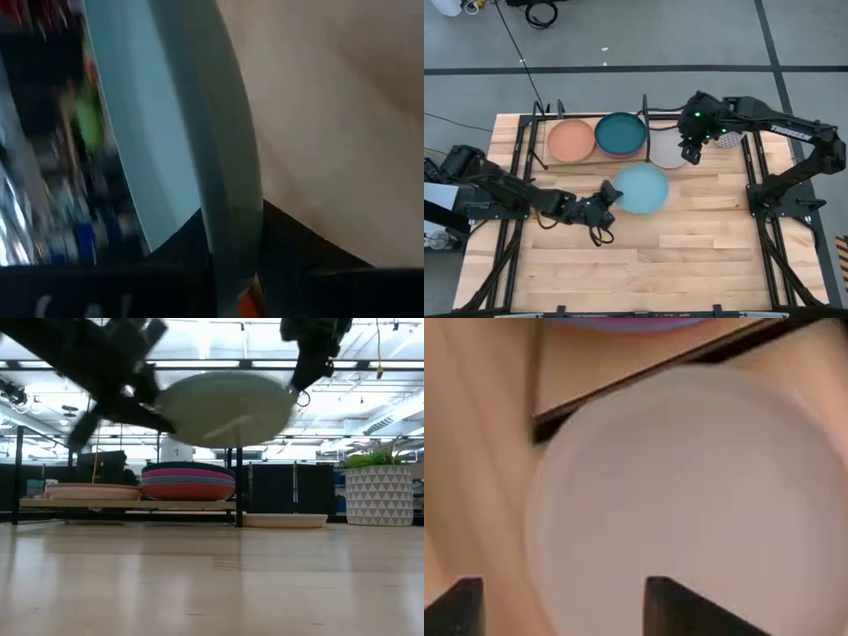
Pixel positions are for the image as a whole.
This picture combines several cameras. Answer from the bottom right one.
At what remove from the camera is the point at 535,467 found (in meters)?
0.356

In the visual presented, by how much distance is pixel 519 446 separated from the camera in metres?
0.357

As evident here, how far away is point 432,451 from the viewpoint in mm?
347

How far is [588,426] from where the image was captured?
1.183 ft

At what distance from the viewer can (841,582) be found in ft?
1.226

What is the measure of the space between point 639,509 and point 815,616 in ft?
0.372

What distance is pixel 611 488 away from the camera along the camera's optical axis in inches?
14.18

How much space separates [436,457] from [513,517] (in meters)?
0.057

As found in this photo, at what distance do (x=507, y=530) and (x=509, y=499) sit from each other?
0.018 meters

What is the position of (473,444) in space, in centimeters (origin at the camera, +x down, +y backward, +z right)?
(-1.9, -35.2, -9.4)

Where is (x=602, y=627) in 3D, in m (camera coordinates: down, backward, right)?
(0.083, -0.346, -0.019)

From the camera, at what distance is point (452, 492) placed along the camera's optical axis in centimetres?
34.5

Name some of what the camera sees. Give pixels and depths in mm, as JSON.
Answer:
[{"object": "cream-white plate", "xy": [698, 519], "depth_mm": 366}]

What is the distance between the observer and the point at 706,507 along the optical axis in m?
0.367

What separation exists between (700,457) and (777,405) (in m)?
0.055
